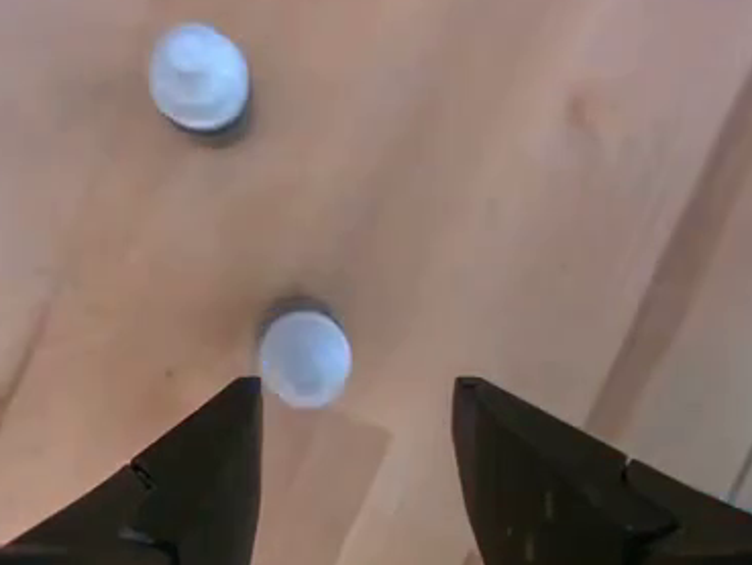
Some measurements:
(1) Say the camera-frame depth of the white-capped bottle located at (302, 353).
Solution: 12.5 cm
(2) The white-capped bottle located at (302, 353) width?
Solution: 1.7 cm
